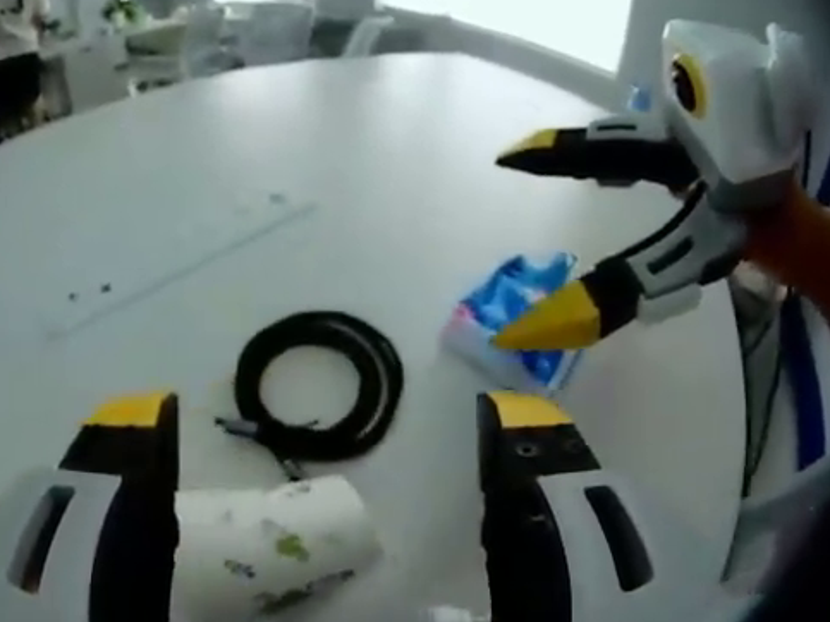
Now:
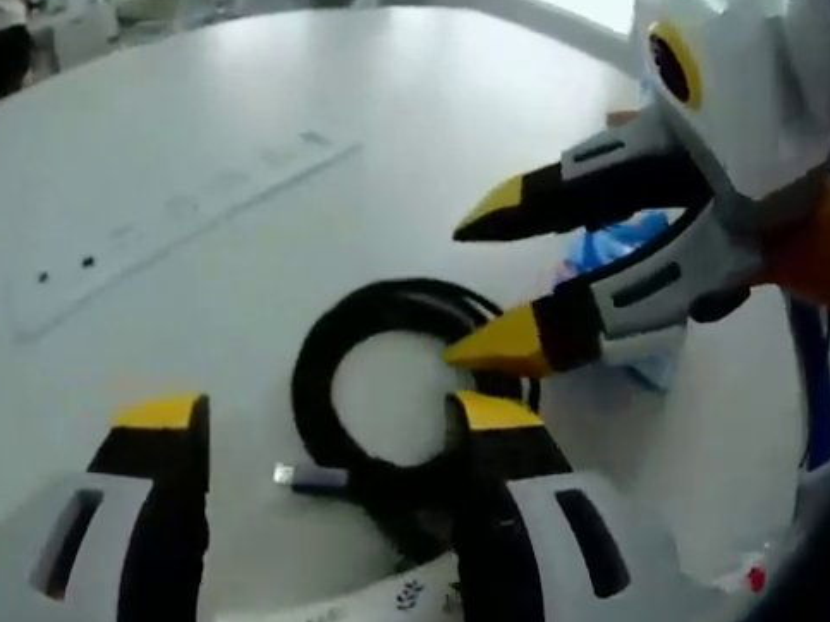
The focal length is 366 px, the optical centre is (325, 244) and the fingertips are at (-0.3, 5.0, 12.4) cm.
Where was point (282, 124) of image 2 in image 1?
[283, 169]
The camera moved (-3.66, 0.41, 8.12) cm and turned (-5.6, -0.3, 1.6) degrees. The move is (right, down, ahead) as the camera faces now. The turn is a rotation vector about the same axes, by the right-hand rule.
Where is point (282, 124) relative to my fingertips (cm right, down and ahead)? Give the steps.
In image 1: (283, 169)
Lens distortion: small
Without the rotation = (283, 169) rotated by (5.6, 0.3, -1.6) degrees = (281, 132)
Parallax in y = 132 - 124 = 8 px, too small to triangulate
Depth ≈ 32.0 cm
Right of the camera ≈ -3.9 cm
Down from the camera ≈ -10.9 cm
From the fingertips = (right, down, depth) - fingertips = (-3.9, -10.9, 32.0) - (-0.3, 5.0, 12.4) = (-3.6, -15.9, 19.6) cm
Is that point where the fingertips would close? no
